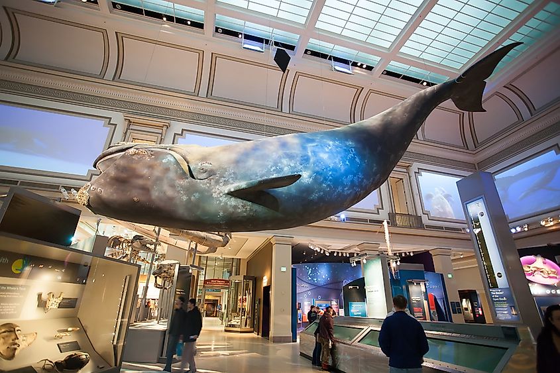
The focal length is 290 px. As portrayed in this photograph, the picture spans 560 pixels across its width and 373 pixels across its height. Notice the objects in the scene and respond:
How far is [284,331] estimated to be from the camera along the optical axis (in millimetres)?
10531

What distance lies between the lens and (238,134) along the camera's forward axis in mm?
12719

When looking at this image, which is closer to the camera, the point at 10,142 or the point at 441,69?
the point at 10,142

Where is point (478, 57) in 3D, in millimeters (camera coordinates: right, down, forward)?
(8038, -5225, 11719)

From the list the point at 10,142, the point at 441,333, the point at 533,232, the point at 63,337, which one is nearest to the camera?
the point at 63,337

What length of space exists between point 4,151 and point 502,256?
1431 centimetres

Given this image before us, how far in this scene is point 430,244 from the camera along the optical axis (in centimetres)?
1369

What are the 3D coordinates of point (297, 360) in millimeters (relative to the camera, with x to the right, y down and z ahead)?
(440, 4268, 7125)

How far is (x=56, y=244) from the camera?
2.82m

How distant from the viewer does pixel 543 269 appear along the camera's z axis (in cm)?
1198

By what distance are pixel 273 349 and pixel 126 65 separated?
39.9ft

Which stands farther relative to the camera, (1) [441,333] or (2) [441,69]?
(2) [441,69]

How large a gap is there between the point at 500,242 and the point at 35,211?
6.77m

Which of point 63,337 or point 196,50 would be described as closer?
point 63,337

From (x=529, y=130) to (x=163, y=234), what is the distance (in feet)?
52.6

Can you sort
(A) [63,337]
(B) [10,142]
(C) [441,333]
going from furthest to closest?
(B) [10,142], (C) [441,333], (A) [63,337]

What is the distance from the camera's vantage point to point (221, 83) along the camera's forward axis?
510 inches

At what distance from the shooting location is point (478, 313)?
14742mm

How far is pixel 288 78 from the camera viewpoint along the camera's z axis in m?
13.2

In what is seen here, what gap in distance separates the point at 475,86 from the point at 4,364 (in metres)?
3.94

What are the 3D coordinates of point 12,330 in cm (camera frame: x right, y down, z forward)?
(-234, 126, 253)

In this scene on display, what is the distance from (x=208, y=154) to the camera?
0.98 metres

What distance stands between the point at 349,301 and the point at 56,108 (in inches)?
564
